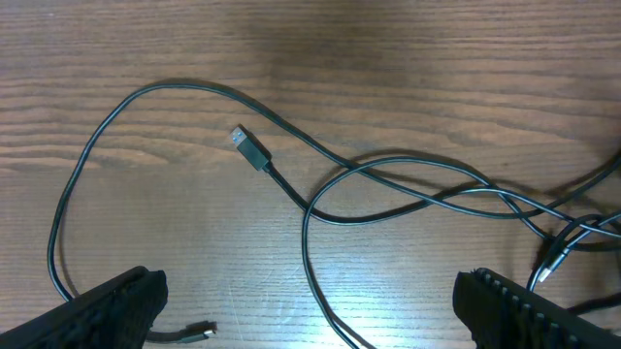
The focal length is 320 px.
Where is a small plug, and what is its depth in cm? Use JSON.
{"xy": [250, 148], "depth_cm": 26.7}
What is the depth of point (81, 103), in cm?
27.3
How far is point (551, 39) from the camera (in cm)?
26.4
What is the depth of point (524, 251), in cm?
26.6
